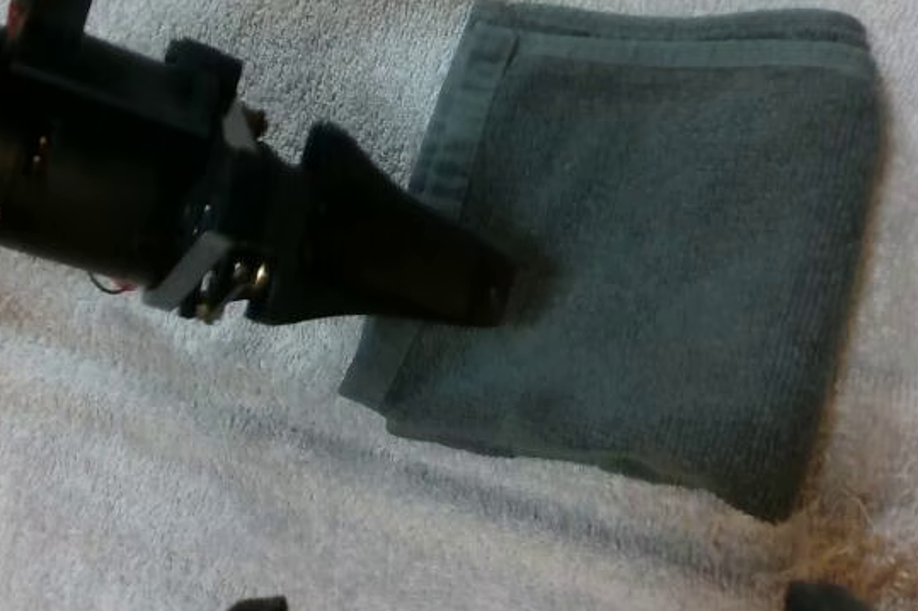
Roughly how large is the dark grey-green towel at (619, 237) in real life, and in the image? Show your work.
Physical span ≈ 15.4 cm
Opposite edges: (569, 460), (670, 18)
Apparent span = √((670 − 569)² + (460 − 18)²) = 453 px
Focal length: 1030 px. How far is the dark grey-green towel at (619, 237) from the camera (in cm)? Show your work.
Depth = focal length × physical span / apparent span = 1030 × 15.4 / 453 = 35.0 cm
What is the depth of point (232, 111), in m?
0.275
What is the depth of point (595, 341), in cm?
34.6
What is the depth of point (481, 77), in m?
0.376
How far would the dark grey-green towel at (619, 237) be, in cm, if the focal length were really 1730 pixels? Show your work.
Depth = focal length × physical span / apparent span = 1730 × 15.4 / 453 = 58.8 cm
